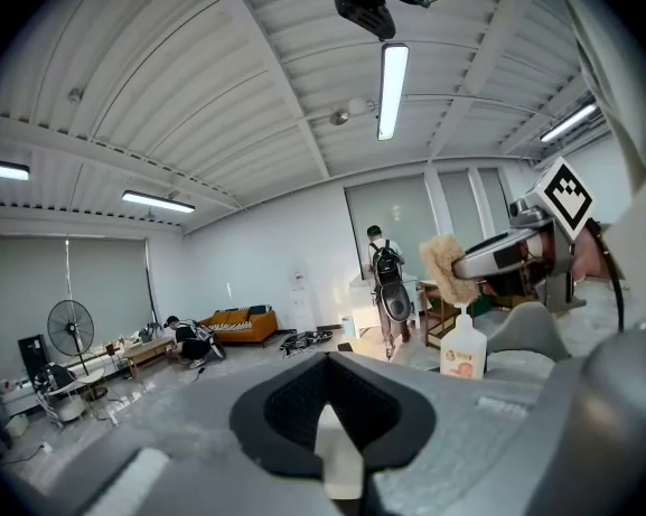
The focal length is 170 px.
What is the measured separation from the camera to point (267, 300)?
3.195m

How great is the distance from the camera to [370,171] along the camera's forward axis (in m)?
2.834

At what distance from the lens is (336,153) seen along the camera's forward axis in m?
2.379

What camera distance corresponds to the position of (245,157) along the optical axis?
6.629ft

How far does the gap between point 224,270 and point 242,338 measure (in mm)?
1575

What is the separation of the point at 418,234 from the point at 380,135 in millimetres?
1798

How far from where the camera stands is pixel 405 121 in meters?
1.731

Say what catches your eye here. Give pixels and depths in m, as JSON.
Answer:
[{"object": "white soap bottle", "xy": [464, 350], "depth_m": 0.274}, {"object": "scrubber", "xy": [447, 268], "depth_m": 0.180}]

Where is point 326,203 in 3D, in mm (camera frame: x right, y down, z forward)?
(61, -990, 2975)

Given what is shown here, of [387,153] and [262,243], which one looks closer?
[387,153]

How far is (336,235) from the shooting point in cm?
294.7

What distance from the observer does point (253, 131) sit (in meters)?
1.605

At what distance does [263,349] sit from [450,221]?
3840mm

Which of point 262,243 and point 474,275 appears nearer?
point 474,275

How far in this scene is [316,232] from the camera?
9.870 ft

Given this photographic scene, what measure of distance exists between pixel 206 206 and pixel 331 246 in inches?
106.13

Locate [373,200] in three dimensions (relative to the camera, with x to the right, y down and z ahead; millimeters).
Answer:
(903, -1031, 2906)

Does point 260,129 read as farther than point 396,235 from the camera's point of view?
No
